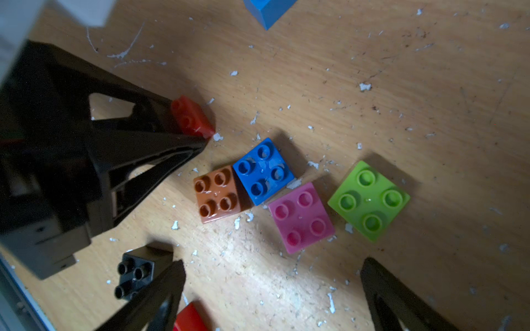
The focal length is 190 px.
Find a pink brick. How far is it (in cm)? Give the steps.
Location: (301, 216)
Edges: (278, 228), (323, 207)
Span in the image = sqrt((323 - 278)^2 + (228 - 207)^2) = 50 px
Real span: about 3.0 cm
Depth = focal length * real span / span in the image = 190 * 3.0 / 50 = 11.4 cm
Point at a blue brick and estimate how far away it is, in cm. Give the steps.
Location: (264, 173)
Edges: (249, 152), (276, 192)
Span in the image = sqrt((276 - 249)^2 + (192 - 152)^2) = 48 px
Real span: about 3.1 cm
Depth = focal length * real span / span in the image = 190 * 3.1 / 48 = 12.3 cm
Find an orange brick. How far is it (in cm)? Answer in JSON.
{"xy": [214, 185], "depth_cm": 13.0}
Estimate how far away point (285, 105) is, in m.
0.143
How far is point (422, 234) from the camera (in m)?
0.113
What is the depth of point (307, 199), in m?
0.113
